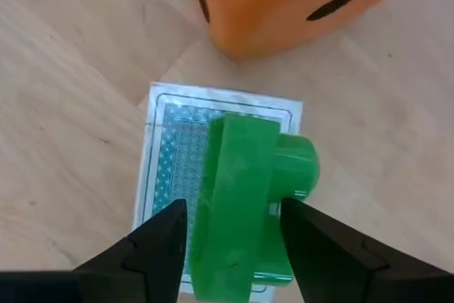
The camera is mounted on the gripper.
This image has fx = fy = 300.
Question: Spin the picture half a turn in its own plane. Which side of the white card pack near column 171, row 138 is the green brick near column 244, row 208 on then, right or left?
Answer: left

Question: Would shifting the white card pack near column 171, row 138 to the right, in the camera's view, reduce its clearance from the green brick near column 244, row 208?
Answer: yes

